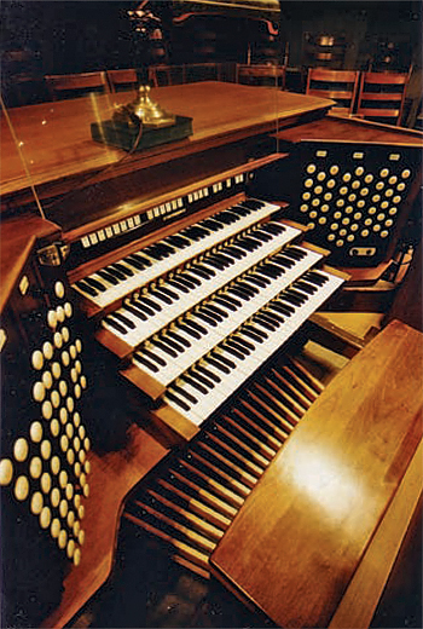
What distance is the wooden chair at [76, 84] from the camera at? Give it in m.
3.002m
